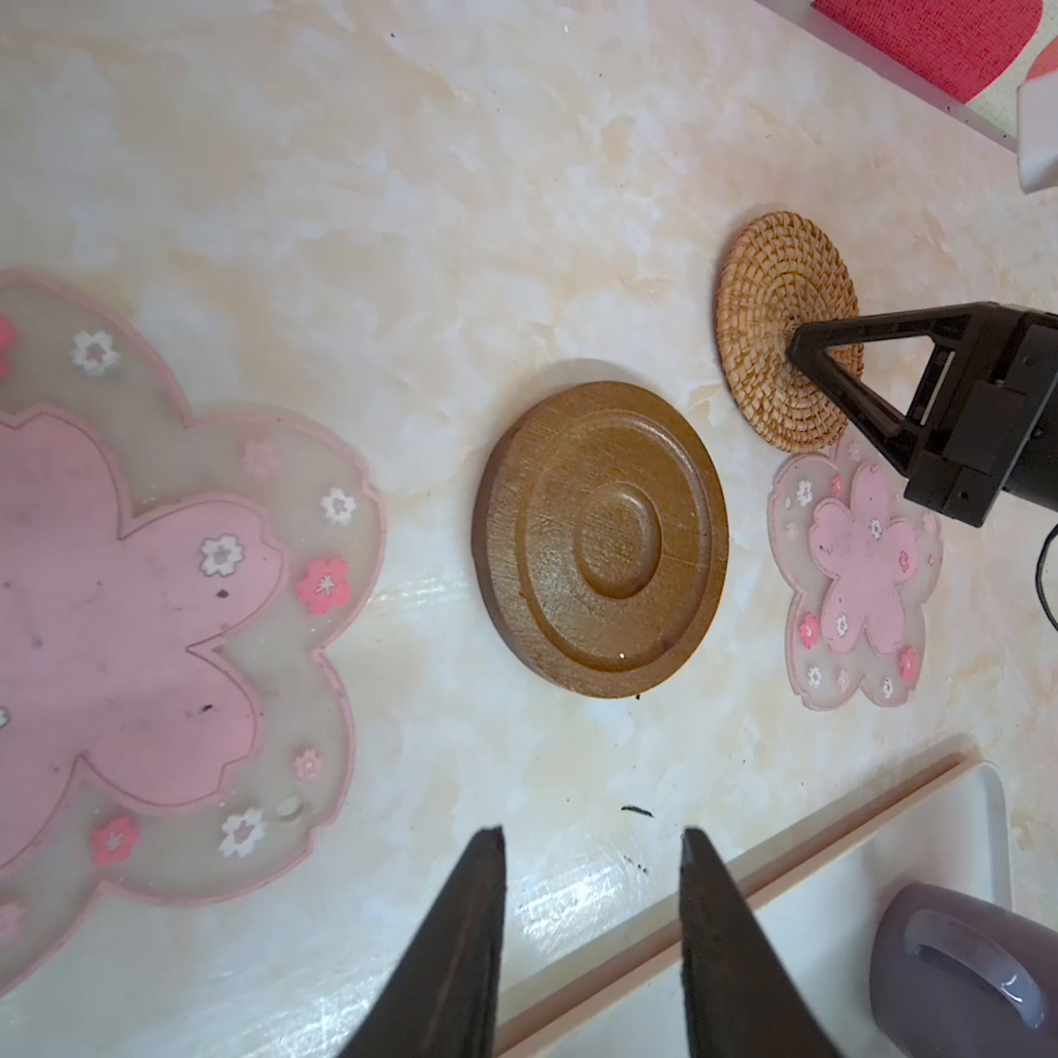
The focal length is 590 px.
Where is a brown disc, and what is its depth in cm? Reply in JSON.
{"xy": [599, 509], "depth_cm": 22.0}
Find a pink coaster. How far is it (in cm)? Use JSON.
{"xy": [859, 548], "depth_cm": 31.7}
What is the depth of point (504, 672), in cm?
20.2
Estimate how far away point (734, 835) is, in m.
0.261
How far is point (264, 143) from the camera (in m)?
0.167
